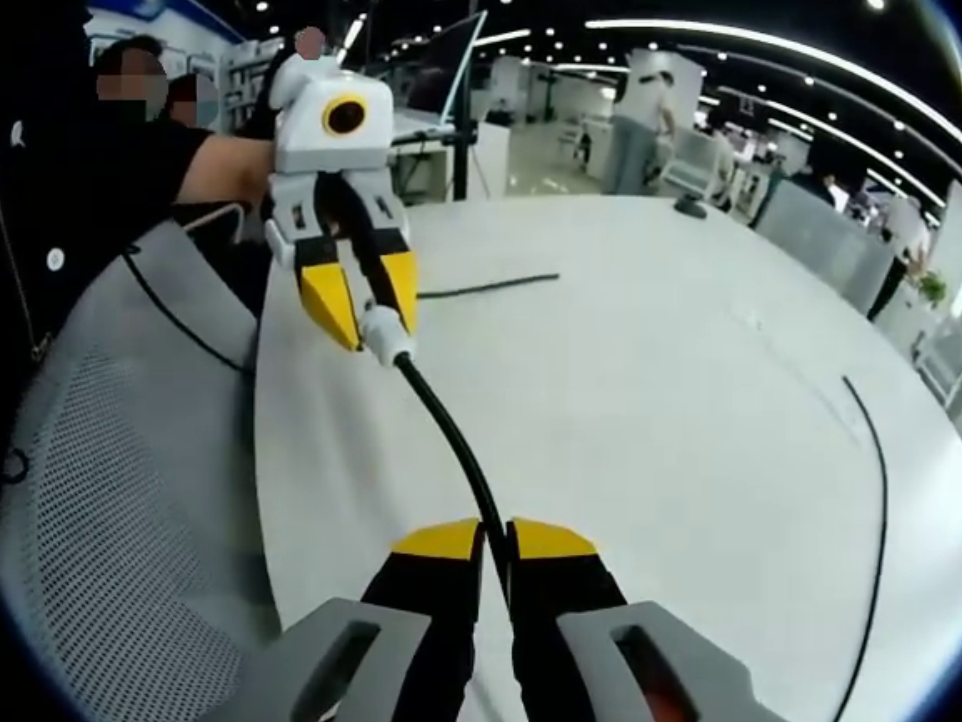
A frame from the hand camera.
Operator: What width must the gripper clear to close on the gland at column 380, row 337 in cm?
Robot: 2.1 cm.
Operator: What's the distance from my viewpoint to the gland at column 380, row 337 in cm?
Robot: 16.4 cm.
